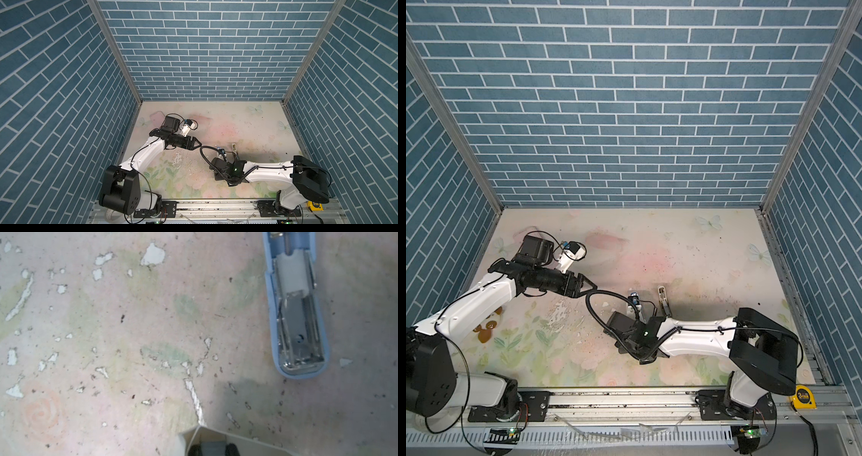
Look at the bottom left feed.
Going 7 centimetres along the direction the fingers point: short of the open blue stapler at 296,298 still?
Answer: Nope.
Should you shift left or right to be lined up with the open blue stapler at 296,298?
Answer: Right.
